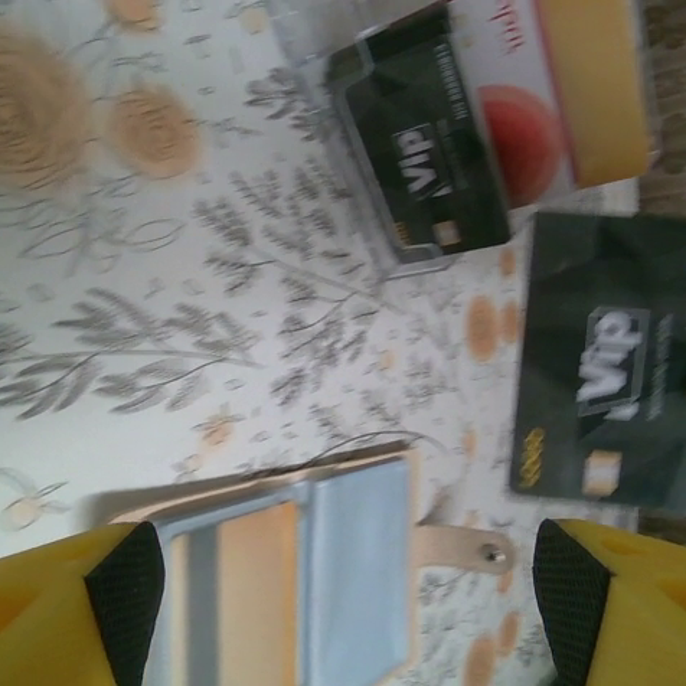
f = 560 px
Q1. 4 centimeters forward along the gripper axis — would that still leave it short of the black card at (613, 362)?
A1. Yes

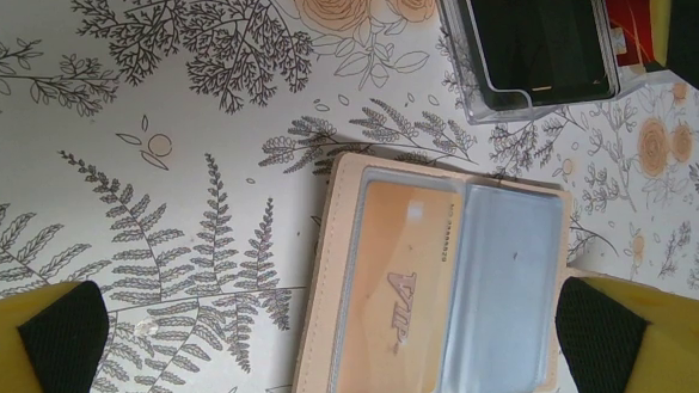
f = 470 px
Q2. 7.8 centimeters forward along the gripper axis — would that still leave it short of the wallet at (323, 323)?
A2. No

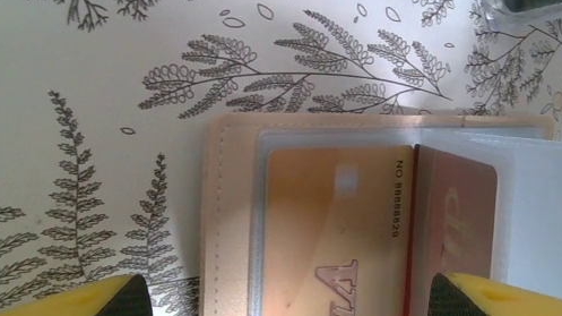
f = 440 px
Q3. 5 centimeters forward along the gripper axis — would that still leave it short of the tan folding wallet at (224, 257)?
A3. No

